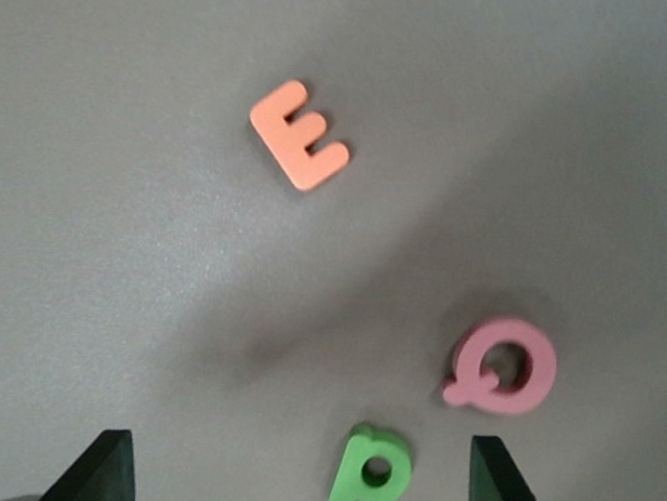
The depth of point [464, 208] is 18.9 centimetres.
The camera is separated from point [611, 289] by 19.1 centimetres.
Compared with point [503, 488], point [617, 354] is farther from the lens by 7.3 centimetres.
Point [617, 354] and point [623, 186] sit about 5.7 centimetres from each other.
In this image, the depth of point [58, 190] is roughly 19.3 centimetres.
The distance from the camera to point [193, 463] is 20.5 centimetres.
Straight-line distance, point [58, 190] to point [193, 463]: 10.6 centimetres.
